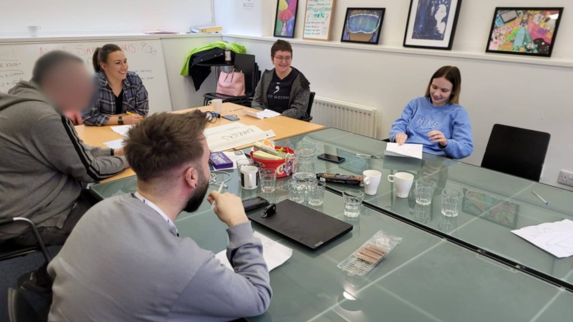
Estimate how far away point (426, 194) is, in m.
1.52
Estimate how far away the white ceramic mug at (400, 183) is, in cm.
155.3
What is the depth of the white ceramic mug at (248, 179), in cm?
166.2
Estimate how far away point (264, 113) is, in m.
2.90
